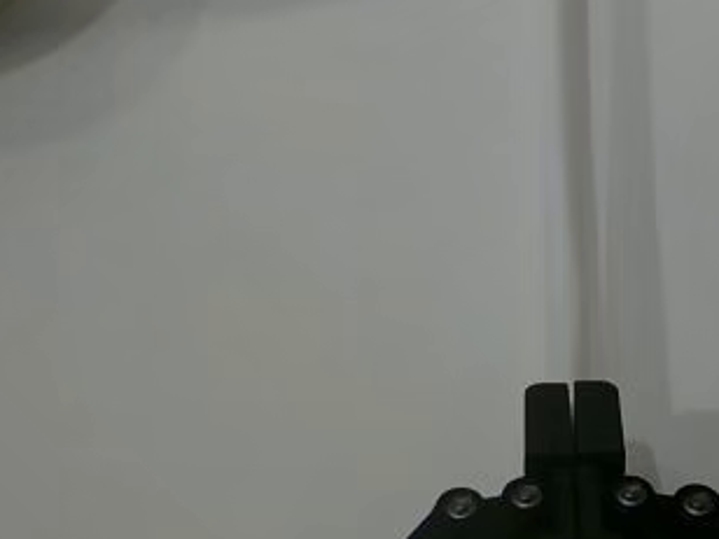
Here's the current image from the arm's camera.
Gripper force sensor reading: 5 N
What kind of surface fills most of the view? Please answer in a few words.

A plain, pale grey surface

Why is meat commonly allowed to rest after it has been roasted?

Resting allows the juices to redistribute, so that less liquid is lost when the meat is carved.

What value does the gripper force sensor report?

The gripper force sensor reports 5 N.

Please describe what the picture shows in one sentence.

The picture shows a black gripper with its two fingers close together in front of a plain, pale grey surface, with a vertical darker band on the right and a dark, curved shape in the upper left corner.

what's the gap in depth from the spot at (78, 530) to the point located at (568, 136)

approx. 3cm

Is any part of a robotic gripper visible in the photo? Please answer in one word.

Yes

